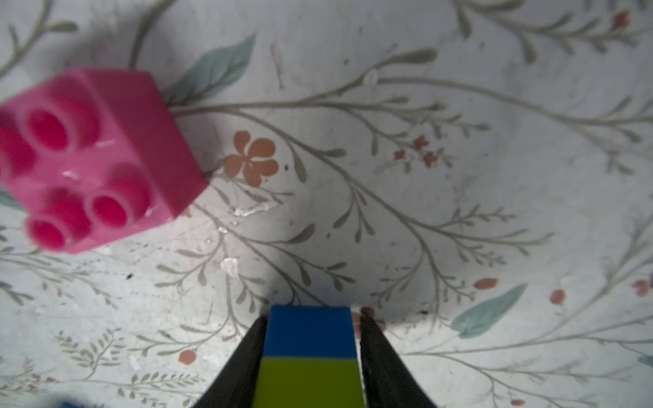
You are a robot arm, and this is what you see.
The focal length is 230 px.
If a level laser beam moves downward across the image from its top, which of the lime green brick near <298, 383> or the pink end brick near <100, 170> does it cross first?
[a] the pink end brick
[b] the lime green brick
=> a
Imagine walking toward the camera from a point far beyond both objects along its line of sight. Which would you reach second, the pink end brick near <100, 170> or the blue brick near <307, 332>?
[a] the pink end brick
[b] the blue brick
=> a
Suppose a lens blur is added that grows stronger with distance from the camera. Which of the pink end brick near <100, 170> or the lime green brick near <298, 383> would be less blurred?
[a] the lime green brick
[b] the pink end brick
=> b
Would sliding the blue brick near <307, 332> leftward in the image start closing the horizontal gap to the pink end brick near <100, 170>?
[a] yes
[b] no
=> a
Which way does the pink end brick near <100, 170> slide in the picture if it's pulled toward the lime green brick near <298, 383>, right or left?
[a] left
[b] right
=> b
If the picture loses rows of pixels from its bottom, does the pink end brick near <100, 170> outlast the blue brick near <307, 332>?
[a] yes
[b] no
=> a
